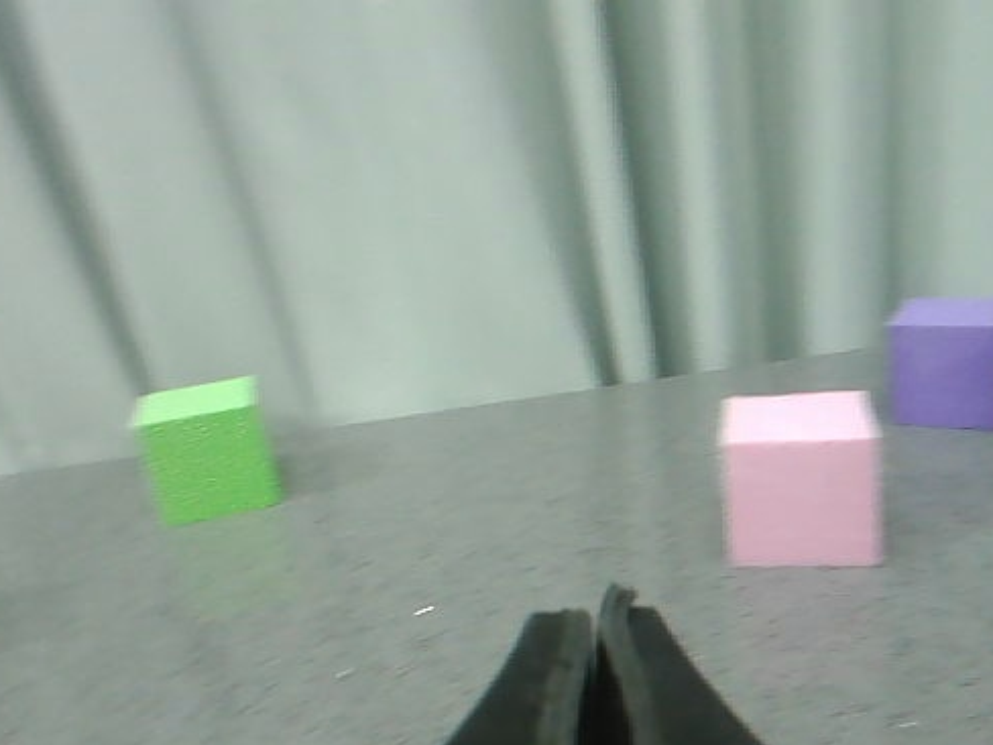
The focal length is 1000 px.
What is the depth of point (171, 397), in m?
0.566
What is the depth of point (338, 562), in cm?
48.7
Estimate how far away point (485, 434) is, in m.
0.636
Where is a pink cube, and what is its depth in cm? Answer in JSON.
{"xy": [800, 452], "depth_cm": 41.2}
